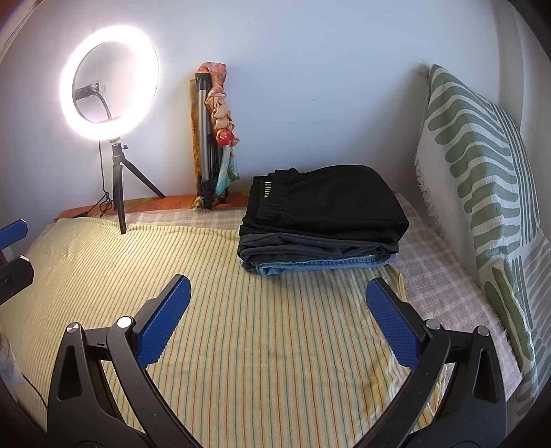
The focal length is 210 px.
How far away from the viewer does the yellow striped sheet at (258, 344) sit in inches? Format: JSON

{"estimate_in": 9}

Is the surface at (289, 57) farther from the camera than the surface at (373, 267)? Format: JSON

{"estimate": true}

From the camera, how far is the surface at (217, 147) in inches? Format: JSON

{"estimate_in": 16}

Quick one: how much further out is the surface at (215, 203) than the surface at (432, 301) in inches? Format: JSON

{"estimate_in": 9}

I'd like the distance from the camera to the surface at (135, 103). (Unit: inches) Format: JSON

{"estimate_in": 12}

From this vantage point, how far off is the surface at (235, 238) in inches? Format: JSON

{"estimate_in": 15}

